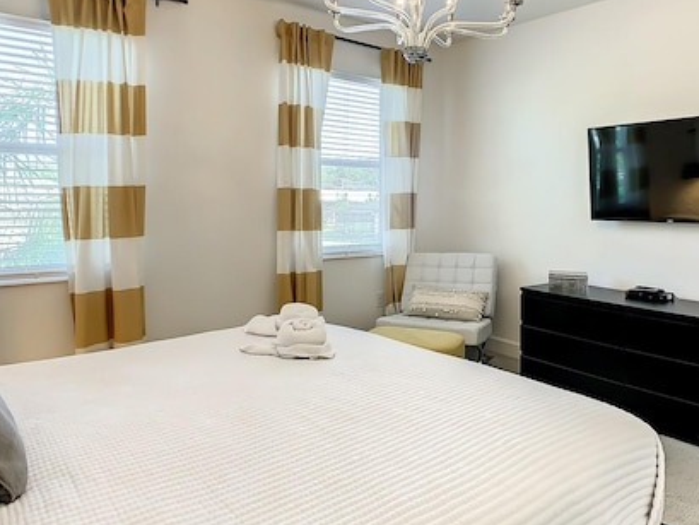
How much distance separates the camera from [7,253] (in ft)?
10.2

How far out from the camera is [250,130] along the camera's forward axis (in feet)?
12.3

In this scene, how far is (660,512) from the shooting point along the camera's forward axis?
1.37m

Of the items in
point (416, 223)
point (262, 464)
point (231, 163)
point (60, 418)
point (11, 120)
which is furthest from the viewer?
point (416, 223)

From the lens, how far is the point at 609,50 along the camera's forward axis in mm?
3469

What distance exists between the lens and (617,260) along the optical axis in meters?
3.55

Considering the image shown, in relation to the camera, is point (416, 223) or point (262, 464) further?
point (416, 223)

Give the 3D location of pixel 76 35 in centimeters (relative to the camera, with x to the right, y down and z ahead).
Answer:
(-148, -125, 306)

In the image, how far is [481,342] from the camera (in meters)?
3.76

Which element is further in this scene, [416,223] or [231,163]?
[416,223]

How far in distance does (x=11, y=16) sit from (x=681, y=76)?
3846 millimetres

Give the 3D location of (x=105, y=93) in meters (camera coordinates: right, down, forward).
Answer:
(-1.36, -0.96, 3.15)

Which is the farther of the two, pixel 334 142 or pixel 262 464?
pixel 334 142

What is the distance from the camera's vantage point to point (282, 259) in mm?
3859

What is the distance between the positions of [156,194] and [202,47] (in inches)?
39.5

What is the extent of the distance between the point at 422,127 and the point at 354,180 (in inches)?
34.7

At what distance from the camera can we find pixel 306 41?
378cm

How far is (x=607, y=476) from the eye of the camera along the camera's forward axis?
128cm

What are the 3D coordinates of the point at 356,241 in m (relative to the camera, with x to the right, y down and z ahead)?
(0.07, -0.17, 4.35)

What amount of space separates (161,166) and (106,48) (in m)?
0.72

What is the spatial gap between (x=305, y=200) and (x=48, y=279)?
1.60 m

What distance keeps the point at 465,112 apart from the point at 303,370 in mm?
3213

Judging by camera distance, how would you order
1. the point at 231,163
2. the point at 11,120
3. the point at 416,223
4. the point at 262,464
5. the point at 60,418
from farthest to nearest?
the point at 416,223, the point at 231,163, the point at 11,120, the point at 60,418, the point at 262,464
